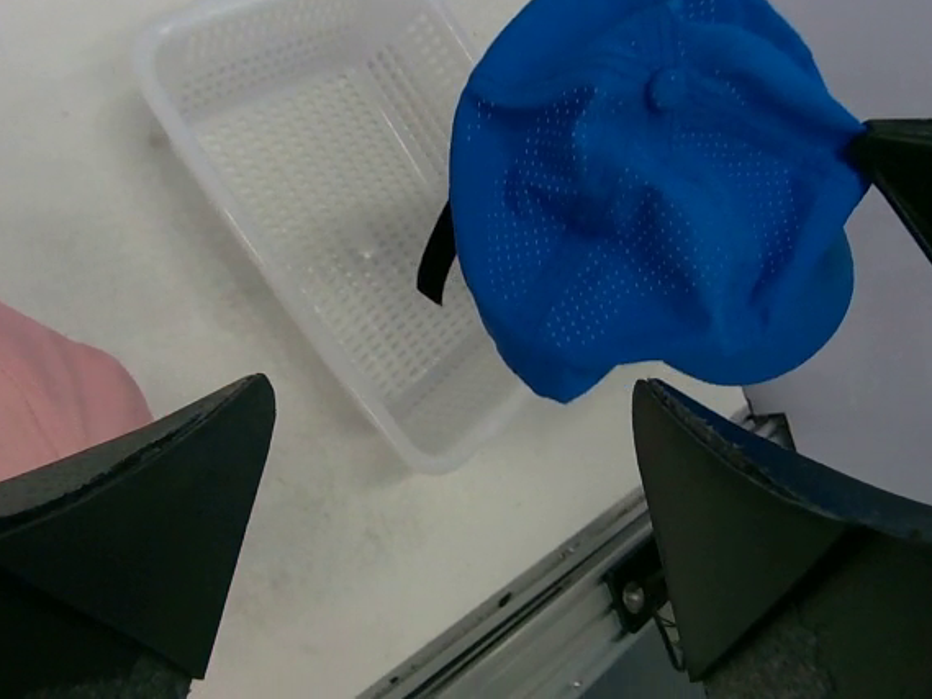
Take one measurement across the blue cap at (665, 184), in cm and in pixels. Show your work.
True span ≈ 18.2 cm
Edge pixels: (507, 363), (798, 36)
Span in the image = √((798 - 507)² + (363 - 36)²) = 438 px
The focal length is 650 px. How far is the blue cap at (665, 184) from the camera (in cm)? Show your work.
Depth = focal length · true span / span in the image = 650 · 18.2 / 438 = 27.0 cm
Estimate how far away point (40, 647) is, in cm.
7.0
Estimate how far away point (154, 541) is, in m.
0.094
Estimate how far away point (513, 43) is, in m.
0.276
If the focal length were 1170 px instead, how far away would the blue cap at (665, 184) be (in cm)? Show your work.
Depth = focal length · true span / span in the image = 1170 · 18.2 / 438 = 48.6 cm
